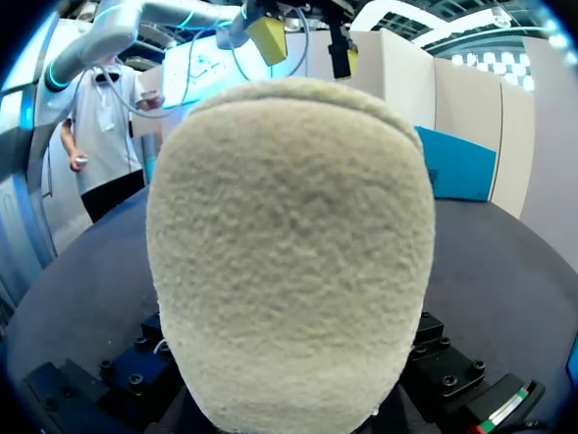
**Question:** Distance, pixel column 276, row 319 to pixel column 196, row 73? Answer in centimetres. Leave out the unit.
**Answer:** 201.3

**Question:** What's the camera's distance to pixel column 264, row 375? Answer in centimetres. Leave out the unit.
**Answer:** 3.8

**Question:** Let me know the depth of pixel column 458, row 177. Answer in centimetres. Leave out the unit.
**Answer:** 33.7

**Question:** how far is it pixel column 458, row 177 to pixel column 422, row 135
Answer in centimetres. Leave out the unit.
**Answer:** 14.7

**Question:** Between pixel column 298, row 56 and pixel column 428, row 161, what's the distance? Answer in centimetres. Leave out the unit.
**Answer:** 182.6

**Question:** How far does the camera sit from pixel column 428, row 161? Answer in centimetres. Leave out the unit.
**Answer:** 32.3

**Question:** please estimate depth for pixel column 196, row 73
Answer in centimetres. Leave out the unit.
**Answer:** 135.8

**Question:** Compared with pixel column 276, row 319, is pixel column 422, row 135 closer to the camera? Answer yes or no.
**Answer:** No

